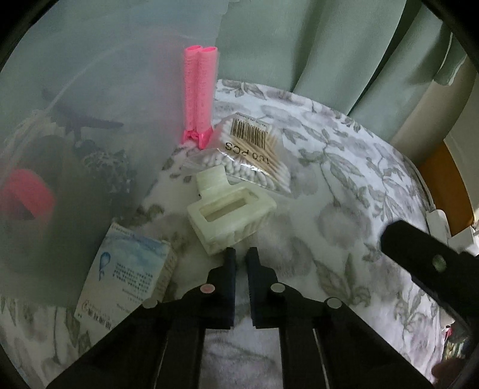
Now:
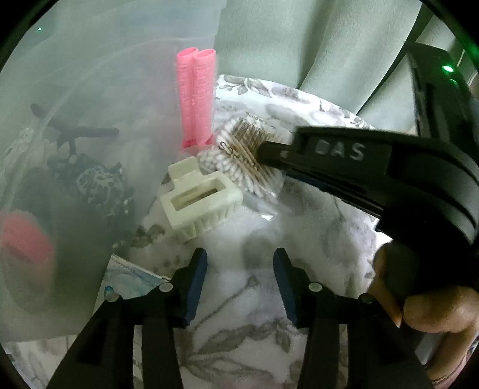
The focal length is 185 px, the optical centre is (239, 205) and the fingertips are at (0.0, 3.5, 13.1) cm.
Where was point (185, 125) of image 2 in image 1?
[188, 115]
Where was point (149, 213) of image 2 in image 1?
[149, 194]
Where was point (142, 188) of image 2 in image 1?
[144, 171]
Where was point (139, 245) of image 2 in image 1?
[137, 224]
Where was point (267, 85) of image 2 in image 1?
[262, 88]
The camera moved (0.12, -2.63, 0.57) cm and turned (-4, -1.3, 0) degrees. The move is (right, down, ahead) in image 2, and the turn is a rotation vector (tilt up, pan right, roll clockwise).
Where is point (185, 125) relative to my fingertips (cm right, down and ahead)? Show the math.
Match in image 1: (188, 115)
Lens distortion: too large to triangulate
Estimated depth: about 13.9 cm
Right of the camera: about -4.5 cm
Down from the camera: about -6.6 cm
From the fingertips = (right, down, depth) - fingertips = (-4.5, -6.6, 13.9) - (0.0, 3.5, 13.1) = (-4.5, -10.1, 0.8) cm
Between the fingers? no
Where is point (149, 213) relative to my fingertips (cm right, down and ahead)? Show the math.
Match in image 1: (149, 194)
Lens distortion: small
With the camera's turn undone = (149, 194) rotated by (4, 1.3, 0) degrees = (154, 181)
Parallax in y = 181 - 213 = -32 px
Pixels from centre = 181 - 205 = -24 px
Depth = (focal length * move down - pixels from centre * move ahead) / parallax = (185 * (-2.63) - (-24) * 0.57) / (-32) = (-486.55 - (-13.68)) / (-32) = -472.87 / (-32) = 14.8 cm
Right of the camera: about -7.8 cm
Down from the camera: about 0.7 cm
From the fingertips = (right, down, depth) - fingertips = (-7.8, 0.7, 14.8) - (0.0, 3.5, 13.1) = (-7.8, -2.8, 1.7) cm
Between the fingers? no
